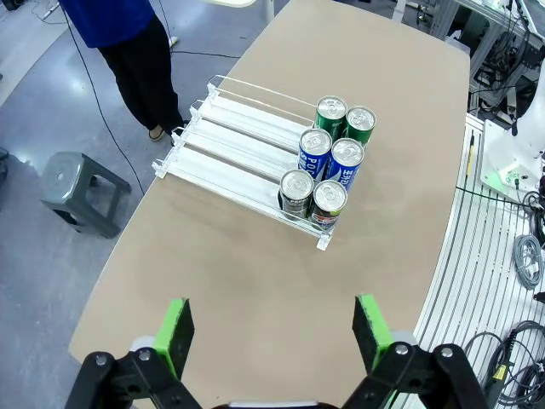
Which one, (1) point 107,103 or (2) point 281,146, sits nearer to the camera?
(2) point 281,146

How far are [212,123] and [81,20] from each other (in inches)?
28.32

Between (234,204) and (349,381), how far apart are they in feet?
1.30

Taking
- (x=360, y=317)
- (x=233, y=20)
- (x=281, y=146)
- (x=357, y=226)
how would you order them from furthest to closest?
(x=233, y=20)
(x=281, y=146)
(x=357, y=226)
(x=360, y=317)

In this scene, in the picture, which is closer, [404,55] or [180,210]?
[180,210]

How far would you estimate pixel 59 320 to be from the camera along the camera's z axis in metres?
1.32

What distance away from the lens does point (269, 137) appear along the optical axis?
0.63 meters

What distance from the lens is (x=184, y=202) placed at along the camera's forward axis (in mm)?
597

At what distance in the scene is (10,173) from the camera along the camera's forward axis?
167.8cm

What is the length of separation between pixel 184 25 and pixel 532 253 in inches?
102.40

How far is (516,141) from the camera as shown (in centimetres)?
62.8

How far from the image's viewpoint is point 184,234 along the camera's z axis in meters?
0.57

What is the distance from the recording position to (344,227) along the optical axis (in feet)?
1.87

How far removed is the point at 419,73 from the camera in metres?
0.70

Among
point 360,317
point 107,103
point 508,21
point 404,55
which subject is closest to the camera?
point 360,317

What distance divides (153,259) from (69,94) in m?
2.17

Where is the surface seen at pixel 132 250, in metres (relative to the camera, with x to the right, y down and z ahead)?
(-0.284, 0.086, 0.567)

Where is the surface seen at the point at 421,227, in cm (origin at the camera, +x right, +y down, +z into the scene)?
(29.6, 4.0, 56.5)

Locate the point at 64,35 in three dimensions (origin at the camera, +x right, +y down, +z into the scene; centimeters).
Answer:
(-215.4, -176.2, 225.4)

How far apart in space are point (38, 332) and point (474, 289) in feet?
6.70

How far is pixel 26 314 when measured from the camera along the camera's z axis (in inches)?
51.97

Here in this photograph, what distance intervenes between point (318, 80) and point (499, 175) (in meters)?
0.59

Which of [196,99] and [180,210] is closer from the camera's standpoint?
[180,210]
